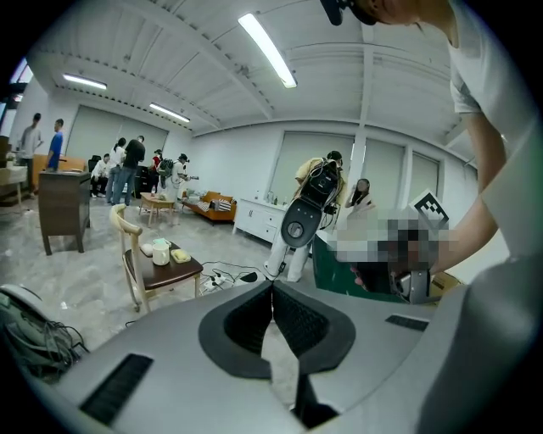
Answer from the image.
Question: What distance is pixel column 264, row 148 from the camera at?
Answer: 2.87 metres

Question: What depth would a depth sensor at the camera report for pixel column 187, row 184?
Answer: 4.36 metres

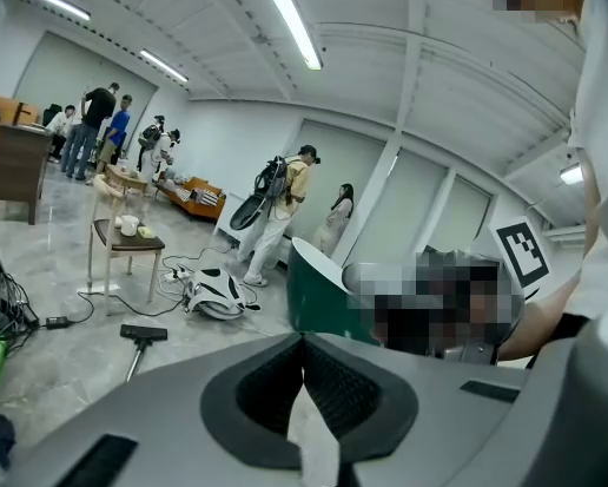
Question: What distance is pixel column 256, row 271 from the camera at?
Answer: 1.90 metres

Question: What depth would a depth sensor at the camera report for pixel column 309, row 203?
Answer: 2.94 metres

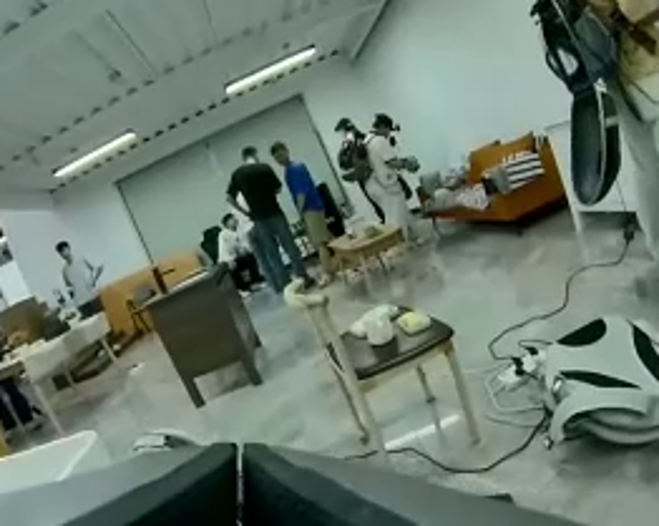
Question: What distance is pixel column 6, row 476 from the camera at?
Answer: 0.79 metres

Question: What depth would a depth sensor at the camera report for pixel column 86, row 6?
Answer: 1.85 metres

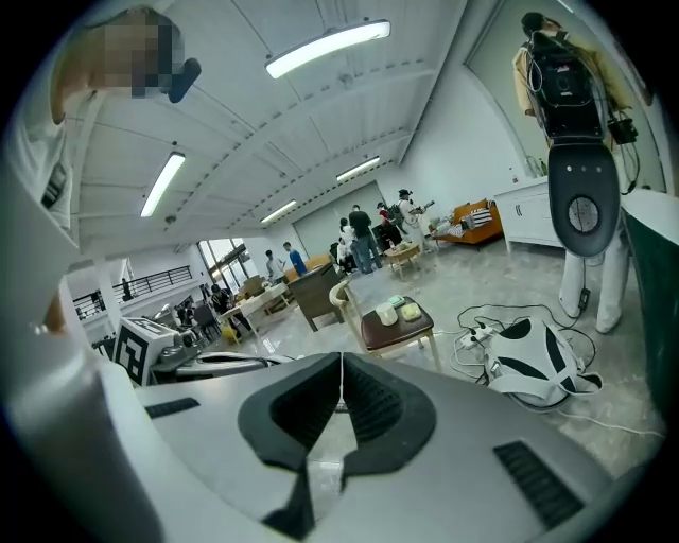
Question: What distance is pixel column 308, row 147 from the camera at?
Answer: 2.61 metres

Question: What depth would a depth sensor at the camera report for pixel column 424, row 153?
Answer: 3.06 metres

